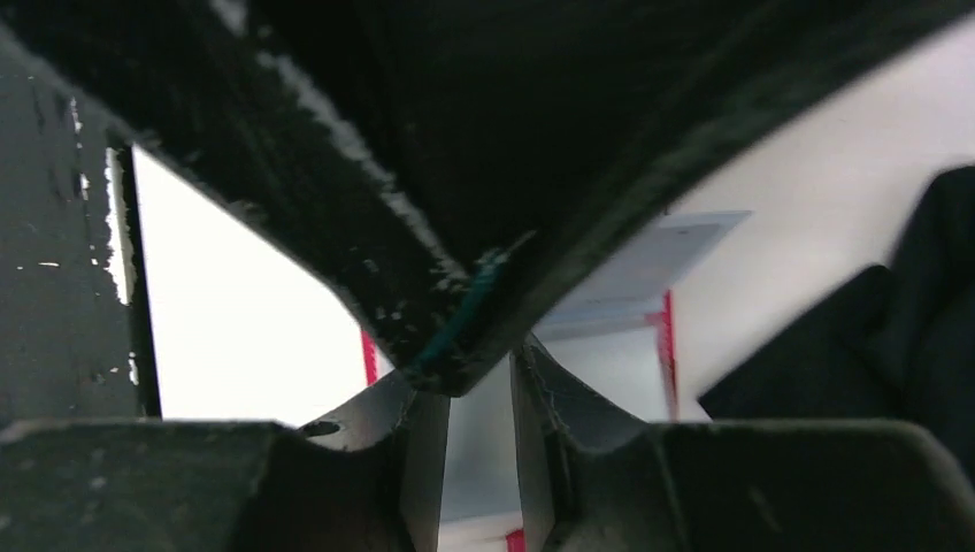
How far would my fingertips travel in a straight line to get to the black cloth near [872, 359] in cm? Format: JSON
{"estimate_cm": 13.2}
